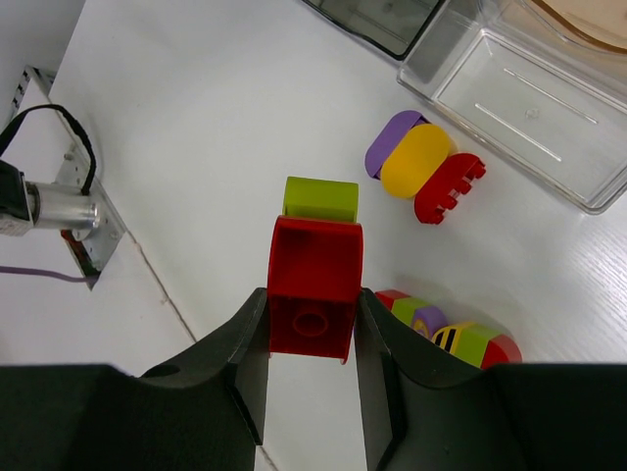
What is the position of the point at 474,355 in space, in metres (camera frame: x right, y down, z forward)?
(0.107, 0.080, 0.266)

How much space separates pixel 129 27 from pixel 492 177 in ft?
1.772

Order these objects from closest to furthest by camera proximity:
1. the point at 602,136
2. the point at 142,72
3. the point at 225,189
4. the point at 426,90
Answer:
the point at 602,136, the point at 426,90, the point at 225,189, the point at 142,72

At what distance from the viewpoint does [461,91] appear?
314 millimetres

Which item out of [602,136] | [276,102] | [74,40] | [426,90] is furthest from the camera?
[74,40]

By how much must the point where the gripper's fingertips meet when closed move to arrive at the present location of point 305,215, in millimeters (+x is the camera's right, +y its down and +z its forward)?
(-4, -32, 14)

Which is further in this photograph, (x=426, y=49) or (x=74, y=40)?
(x=74, y=40)

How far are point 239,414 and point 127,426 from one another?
0.144 ft

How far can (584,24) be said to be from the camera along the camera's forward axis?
0.269 metres

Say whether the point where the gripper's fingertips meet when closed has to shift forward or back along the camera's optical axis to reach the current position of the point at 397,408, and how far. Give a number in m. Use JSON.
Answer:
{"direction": "back", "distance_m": 0.077}

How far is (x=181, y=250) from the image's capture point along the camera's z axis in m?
0.490

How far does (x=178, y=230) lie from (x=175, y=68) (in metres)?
0.210

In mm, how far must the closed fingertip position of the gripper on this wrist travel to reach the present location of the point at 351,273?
23

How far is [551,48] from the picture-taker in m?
0.280

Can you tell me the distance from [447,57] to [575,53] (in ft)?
0.298

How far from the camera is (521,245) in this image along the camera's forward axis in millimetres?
291

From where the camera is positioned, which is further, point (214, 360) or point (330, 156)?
point (330, 156)

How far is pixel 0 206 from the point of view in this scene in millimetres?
462

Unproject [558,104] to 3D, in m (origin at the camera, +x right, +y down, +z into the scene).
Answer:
(0.174, -0.099, 0.278)

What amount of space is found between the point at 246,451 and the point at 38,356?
0.783 m

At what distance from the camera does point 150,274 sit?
0.516 metres

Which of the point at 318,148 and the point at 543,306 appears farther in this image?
the point at 318,148

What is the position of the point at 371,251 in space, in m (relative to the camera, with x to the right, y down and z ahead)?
(0.047, 0.010, 0.355)

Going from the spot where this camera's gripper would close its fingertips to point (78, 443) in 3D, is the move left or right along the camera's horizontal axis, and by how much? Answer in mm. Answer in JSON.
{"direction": "left", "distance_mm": 18}

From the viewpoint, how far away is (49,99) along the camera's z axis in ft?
2.185

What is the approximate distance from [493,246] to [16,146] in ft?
2.771

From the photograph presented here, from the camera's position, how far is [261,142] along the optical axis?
422 mm
